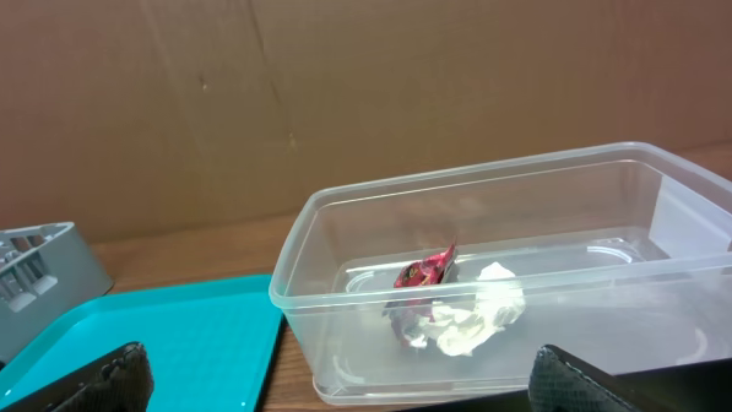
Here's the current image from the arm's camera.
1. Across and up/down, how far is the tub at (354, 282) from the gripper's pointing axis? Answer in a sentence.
It's 1.6 centimetres to the right and 17.6 centimetres down in the gripper's frame.
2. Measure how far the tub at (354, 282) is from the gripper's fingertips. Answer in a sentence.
The Euclidean distance from the gripper fingertips to the tub at (354, 282) is 34.9 centimetres.
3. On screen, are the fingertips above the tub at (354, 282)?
No.
